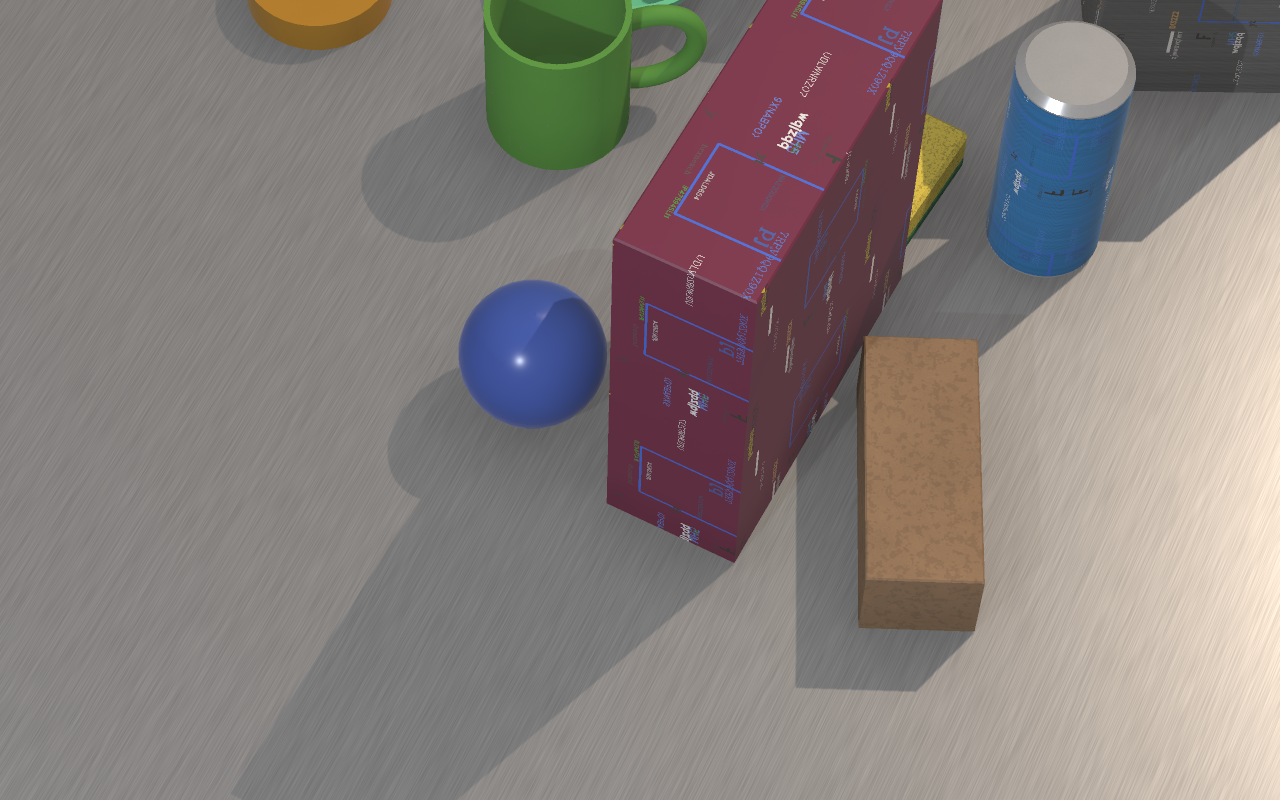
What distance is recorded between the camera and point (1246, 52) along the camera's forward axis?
66.28 inches

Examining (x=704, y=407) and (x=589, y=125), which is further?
(x=589, y=125)

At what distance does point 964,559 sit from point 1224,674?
12.9cm

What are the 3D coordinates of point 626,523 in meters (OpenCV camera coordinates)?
(-0.006, 0.055, 1.581)

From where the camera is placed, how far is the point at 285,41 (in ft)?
5.622

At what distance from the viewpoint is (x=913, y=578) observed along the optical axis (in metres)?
1.518

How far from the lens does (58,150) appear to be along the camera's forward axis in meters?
1.681

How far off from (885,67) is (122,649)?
0.417 meters

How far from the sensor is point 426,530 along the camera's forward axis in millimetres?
1578

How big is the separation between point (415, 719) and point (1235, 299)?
0.433 meters

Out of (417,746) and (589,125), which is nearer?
(417,746)

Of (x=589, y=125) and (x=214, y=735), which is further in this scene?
(x=589, y=125)

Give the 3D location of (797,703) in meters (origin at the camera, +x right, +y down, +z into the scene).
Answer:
(0.068, 0.131, 1.537)

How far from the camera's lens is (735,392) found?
1.453 meters

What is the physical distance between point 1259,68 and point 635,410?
388mm

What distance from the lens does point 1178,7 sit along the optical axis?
65.12 inches

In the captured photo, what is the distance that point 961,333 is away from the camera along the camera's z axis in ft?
5.371
